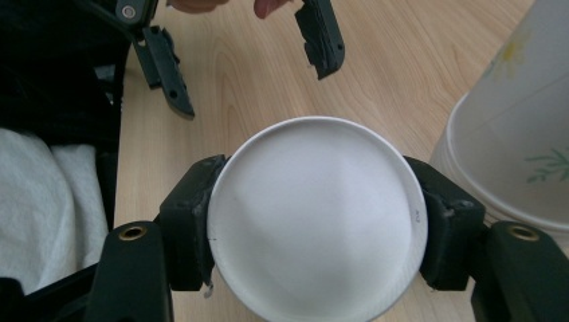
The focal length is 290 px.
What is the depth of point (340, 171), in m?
0.078
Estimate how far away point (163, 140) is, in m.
0.296
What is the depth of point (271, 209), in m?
0.078
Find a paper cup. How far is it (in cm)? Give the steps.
Location: (317, 222)
Opposite edges: (208, 219), (426, 219)
Apparent size = 426 - 208 = 218 px
Actual size ≈ 5.5 cm
Distance from the camera = focal length * actual size / apparent size = 290 * 5.5 / 218 = 7.3 cm
